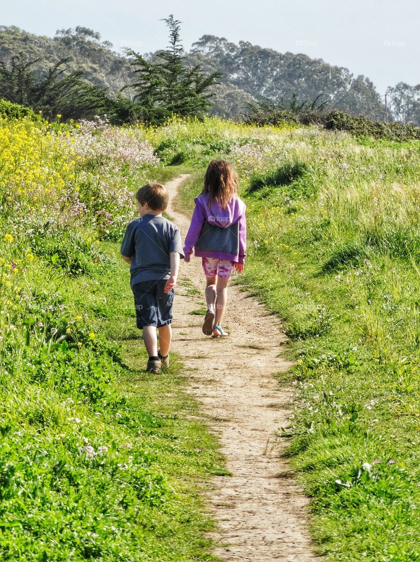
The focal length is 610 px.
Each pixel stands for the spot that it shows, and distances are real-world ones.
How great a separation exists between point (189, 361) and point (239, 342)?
3.13 feet

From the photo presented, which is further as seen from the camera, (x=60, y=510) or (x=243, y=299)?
(x=243, y=299)

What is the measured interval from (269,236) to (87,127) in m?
10.3

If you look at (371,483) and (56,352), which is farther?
(56,352)

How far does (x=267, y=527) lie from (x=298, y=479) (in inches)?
25.4

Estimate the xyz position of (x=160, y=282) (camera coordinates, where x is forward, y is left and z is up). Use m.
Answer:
(5.85, 0.48, -0.02)

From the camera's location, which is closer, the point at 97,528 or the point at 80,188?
the point at 97,528

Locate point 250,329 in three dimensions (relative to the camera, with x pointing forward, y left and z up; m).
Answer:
(7.74, -0.51, -0.62)

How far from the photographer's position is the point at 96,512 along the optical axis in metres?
3.03

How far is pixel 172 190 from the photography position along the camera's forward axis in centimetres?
1823

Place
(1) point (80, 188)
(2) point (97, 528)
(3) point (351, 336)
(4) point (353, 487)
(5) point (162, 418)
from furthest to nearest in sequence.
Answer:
(1) point (80, 188) → (3) point (351, 336) → (5) point (162, 418) → (4) point (353, 487) → (2) point (97, 528)

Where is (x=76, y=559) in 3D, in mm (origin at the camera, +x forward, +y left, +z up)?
(2631, 576, -1201)

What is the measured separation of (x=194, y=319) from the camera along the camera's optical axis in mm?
8180

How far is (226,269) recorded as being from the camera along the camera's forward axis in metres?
7.11

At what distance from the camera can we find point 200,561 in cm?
301

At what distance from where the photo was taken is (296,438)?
4500 millimetres

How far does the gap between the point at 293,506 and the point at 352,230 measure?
787 centimetres

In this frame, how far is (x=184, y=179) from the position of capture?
19812 mm

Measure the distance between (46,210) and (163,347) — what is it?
14.1 ft

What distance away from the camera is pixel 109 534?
292 centimetres

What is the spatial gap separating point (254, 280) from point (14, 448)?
692 centimetres

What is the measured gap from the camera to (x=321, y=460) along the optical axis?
400cm

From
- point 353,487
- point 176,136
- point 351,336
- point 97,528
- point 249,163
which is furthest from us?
point 176,136
